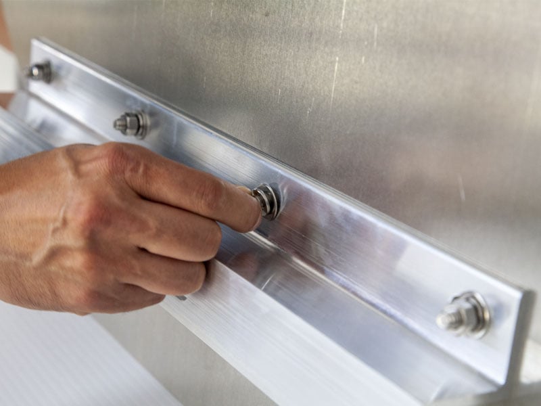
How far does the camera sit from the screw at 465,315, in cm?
Estimated at 47 centimetres.
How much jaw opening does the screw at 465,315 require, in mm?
Close to 18 millimetres.
